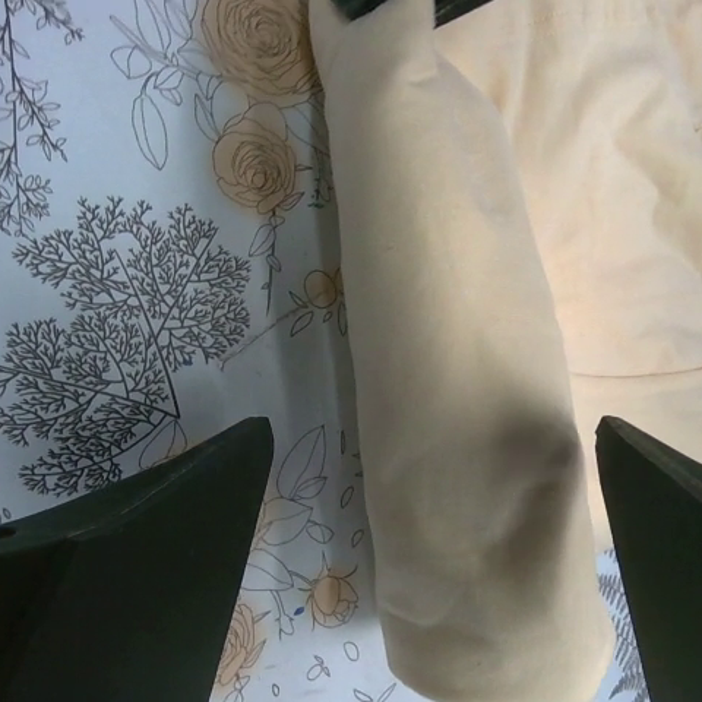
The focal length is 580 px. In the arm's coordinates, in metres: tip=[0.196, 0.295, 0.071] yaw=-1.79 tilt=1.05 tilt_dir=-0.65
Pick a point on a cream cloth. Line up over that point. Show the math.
Cream cloth: pixel (519, 186)
Where the gripper would land: (432, 431)
Offset right in the picture ≈ 0.030 m
Offset up in the picture ≈ 0.069 m
Picture right, in the arm's axes = (cos(yaw), sin(yaw)) = (cos(-1.79), sin(-1.79)) = (-0.217, -0.976)
Picture up, in the arm's axes = (-sin(yaw), cos(yaw)) = (0.976, -0.217)
Move = offset right × picture right + offset up × picture up = 0.030 × (-0.217, -0.976) + 0.069 × (0.976, -0.217) = (0.061, -0.044) m
Goal = tip + move = (0.196, 0.295) + (0.061, -0.044) = (0.257, 0.251) m
Distance to move = √(0.061² + (-0.044)²) = 0.075 m
Lined up before moving (within 0.02 m)? 0.075 ≥ 0.02, so no
